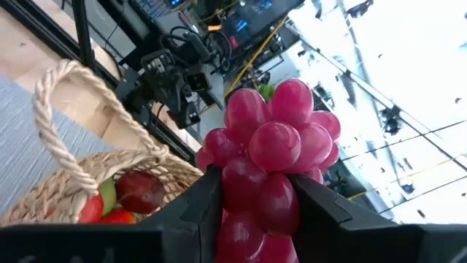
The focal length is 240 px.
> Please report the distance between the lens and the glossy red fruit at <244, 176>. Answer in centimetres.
about 9.1 centimetres
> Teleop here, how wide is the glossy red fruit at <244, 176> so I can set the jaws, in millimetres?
about 15 millimetres
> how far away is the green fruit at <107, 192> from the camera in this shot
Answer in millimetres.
about 374 millimetres
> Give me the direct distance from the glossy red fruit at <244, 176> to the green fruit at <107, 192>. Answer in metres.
about 0.357 metres
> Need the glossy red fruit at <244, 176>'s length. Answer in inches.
about 0.9 inches
